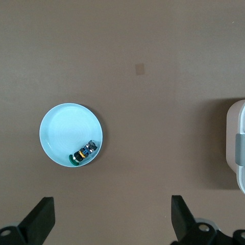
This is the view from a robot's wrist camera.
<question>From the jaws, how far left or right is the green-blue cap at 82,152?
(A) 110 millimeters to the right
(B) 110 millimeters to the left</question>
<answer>B</answer>
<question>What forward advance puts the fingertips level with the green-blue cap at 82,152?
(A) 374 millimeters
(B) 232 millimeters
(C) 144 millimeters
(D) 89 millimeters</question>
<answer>A</answer>
